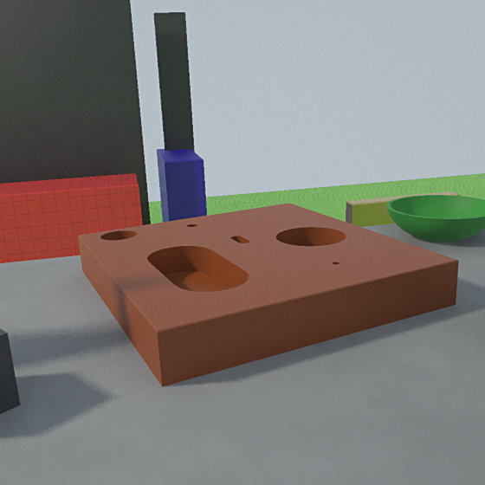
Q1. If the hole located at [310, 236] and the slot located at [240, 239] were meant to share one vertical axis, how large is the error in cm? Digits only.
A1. 4

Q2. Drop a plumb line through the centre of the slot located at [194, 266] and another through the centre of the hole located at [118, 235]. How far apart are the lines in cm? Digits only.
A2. 9

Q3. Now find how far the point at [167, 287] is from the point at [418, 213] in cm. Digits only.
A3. 25

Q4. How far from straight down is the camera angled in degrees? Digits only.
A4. 74

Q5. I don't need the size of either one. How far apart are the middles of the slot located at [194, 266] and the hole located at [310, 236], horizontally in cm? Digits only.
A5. 8

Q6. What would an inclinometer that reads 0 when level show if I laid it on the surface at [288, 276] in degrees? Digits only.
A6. 0

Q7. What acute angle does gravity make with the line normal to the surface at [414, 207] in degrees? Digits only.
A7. 58

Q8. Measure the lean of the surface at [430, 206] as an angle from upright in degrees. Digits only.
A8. 32

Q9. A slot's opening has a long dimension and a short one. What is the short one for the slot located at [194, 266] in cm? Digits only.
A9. 4

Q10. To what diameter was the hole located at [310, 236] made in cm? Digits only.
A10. 4

